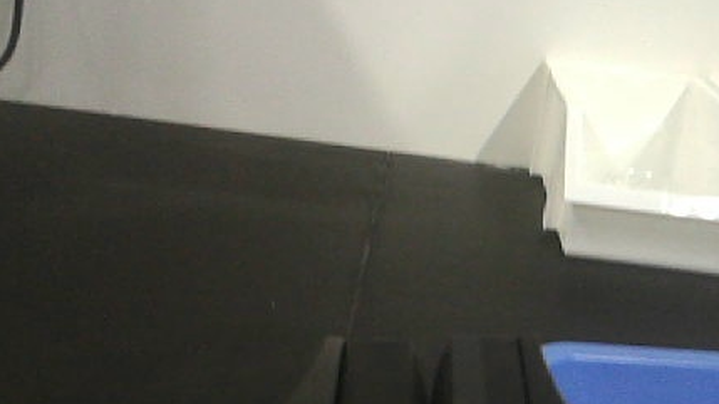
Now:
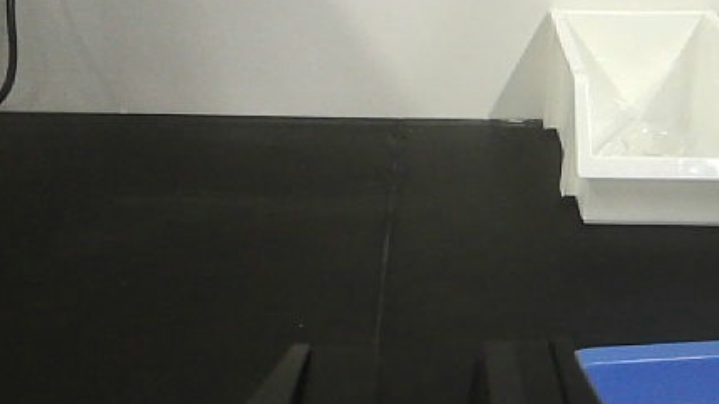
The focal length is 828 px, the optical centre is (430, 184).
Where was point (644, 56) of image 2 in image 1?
[632, 114]
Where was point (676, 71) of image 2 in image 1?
[661, 131]
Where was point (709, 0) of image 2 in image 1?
[698, 68]
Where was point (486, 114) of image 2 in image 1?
[474, 157]
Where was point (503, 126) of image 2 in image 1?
[489, 170]
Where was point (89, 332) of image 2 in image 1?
[54, 288]
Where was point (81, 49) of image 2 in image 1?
[81, 43]
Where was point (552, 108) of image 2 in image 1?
[539, 152]
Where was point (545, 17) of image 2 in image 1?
[539, 67]
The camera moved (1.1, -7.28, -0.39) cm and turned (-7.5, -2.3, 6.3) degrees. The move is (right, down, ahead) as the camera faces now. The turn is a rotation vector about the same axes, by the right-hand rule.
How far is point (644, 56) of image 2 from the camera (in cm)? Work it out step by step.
In image 1: (632, 114)
Lens distortion: small
Without the rotation = (632, 114) rotated by (7.5, 2.3, -6.3) degrees = (657, -23)
Disparity in y = -23 - 56 = -79 px
Pixels from centre = -23 - 184 = -207 px
Depth = (focal length * move down - pixels from centre * move ahead) / disparity = (828 * (-7.28) - (-207) * (-0.39)) / (-79) = (-6027.84 - 80.73) / (-79) = -6108.57 / (-79) = 77.3 cm
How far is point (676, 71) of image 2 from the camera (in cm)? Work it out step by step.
In image 1: (661, 131)
Lens distortion: small
Without the rotation = (661, 131) rotated by (7.5, 2.3, -6.3) degrees = (689, -8)
Disparity in y = -8 - 71 = -79 px
Pixels from centre = -8 - 184 = -192 px
Depth = (focal length * move down - pixels from centre * move ahead) / disparity = (828 * (-7.28) - (-192) * (-0.39)) / (-79) = (-6027.84 - 74.88) / (-79) = -6102.72 / (-79) = 77.2 cm
